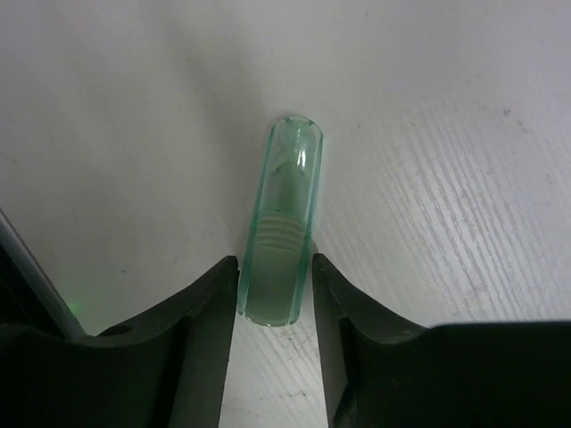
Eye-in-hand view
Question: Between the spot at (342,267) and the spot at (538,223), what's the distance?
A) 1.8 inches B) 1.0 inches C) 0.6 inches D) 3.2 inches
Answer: D)

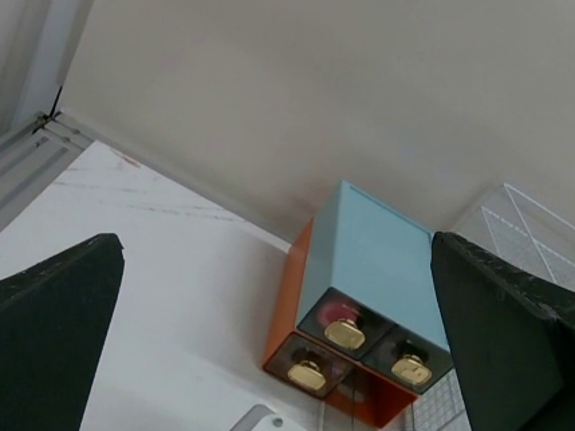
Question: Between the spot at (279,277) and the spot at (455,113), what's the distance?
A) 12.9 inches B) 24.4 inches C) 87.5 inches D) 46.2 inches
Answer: A)

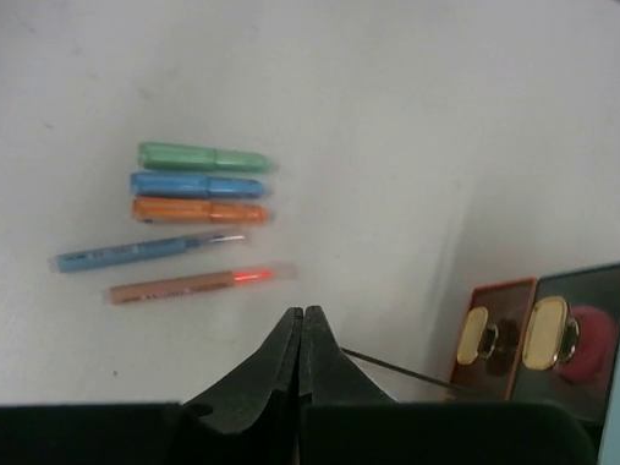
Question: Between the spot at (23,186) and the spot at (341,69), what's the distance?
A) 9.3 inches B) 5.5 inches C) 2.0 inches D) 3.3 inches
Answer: A)

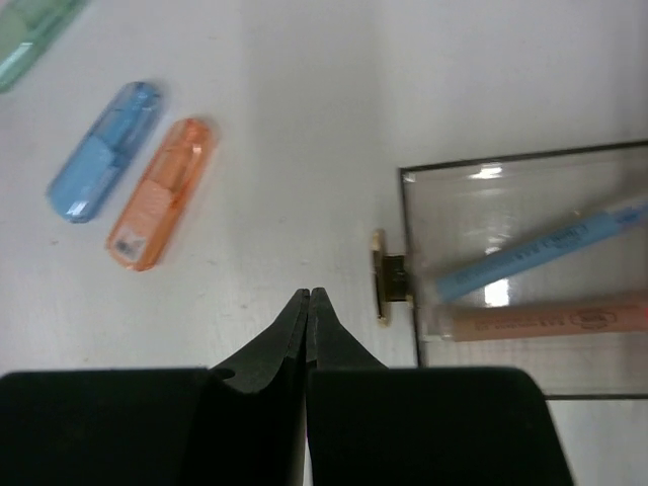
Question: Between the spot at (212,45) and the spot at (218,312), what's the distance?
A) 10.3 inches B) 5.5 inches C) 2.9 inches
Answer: B)

